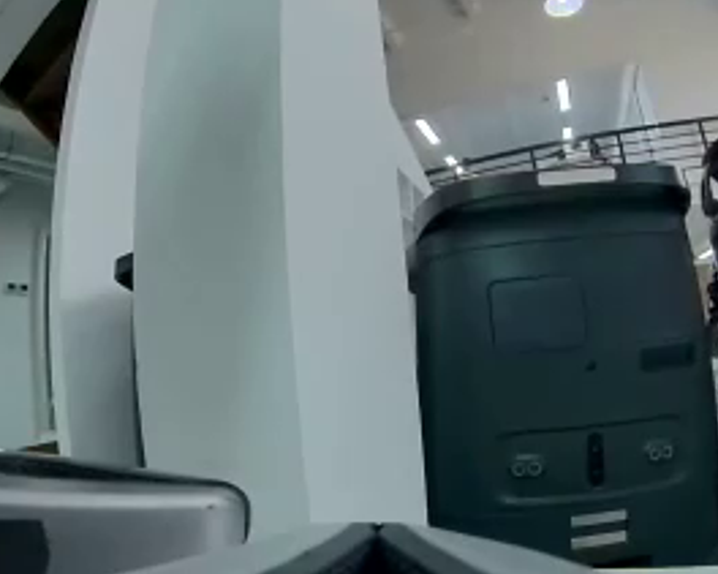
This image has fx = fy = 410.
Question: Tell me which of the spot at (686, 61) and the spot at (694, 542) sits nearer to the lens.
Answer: spot at (694, 542)

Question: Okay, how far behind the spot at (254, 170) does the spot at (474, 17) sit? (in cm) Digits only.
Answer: 496.1

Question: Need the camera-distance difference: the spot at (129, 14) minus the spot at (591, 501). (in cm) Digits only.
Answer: 61.1

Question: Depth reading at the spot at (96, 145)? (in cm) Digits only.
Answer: 106.6

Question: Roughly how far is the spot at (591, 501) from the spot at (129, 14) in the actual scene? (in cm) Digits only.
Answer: 182.4

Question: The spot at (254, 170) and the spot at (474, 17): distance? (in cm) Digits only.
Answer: 649.5

